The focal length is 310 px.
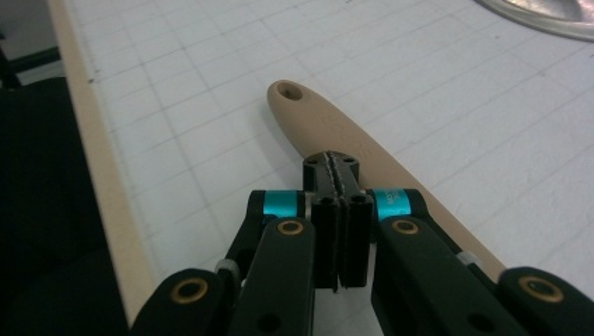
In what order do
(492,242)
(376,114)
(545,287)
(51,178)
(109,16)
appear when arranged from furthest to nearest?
(51,178)
(109,16)
(376,114)
(492,242)
(545,287)

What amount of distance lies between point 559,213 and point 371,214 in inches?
3.39

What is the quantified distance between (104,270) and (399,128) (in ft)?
0.679

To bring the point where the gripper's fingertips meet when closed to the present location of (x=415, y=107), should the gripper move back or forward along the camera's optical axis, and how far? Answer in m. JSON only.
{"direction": "forward", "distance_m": 0.025}

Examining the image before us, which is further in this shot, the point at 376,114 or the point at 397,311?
the point at 376,114

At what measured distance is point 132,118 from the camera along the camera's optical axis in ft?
0.466

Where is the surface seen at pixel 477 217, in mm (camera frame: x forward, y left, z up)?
(108, -64, -18)

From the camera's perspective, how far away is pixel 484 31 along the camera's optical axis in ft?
0.544

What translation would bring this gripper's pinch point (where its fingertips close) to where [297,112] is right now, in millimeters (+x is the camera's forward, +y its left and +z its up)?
(7, 8, 28)

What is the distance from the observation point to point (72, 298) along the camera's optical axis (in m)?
0.191

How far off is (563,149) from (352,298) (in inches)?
4.19

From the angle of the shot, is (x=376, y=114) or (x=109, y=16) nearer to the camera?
(x=376, y=114)

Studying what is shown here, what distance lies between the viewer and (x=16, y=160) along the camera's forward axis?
9.55 inches

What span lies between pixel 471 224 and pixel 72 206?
26.9 centimetres

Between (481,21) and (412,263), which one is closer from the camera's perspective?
(412,263)

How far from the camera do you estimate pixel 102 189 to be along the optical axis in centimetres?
12.4

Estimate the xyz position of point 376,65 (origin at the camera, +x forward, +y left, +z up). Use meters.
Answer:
(0.154, -0.040, 0.052)

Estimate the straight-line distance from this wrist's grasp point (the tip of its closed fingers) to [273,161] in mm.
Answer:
24

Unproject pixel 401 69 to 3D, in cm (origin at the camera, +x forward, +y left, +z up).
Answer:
(15.2, -5.2, 4.9)

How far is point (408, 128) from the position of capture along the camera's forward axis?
0.132m

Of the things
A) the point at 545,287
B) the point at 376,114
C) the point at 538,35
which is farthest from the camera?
the point at 538,35

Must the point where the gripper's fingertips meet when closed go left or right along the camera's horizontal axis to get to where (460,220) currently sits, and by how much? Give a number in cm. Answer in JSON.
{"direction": "right", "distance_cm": 4.9}

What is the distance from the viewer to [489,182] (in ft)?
0.379

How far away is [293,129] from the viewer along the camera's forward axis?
117 mm

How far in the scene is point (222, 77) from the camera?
0.154 m

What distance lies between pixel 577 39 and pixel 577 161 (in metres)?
0.084

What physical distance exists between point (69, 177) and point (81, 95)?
0.411 feet
